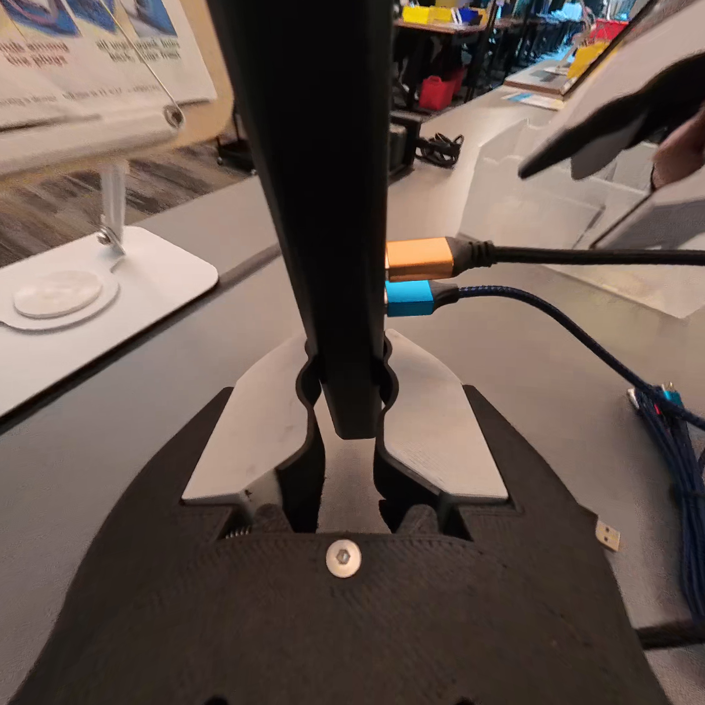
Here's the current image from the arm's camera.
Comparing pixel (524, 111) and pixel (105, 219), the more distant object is pixel (524, 111).
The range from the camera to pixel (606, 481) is 8.0 in.
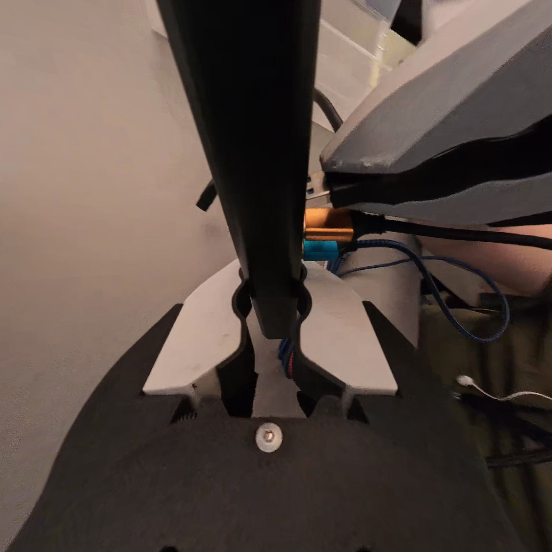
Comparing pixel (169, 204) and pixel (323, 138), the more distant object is pixel (323, 138).
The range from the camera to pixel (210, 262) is 9.5 in.
